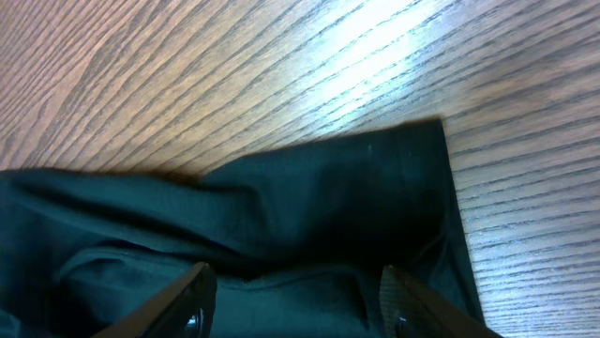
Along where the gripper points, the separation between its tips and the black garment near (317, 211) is 7.6 centimeters.
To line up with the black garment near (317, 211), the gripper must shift right.
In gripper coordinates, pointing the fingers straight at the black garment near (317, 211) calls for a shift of 1.1 centimeters right and 2.4 centimeters down.
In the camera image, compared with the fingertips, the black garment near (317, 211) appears higher.
